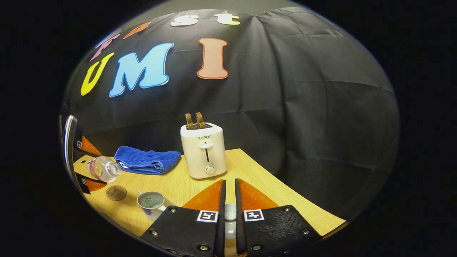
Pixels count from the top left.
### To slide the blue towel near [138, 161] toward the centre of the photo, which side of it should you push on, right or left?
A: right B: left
B

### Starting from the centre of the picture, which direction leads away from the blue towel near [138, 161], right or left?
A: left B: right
B

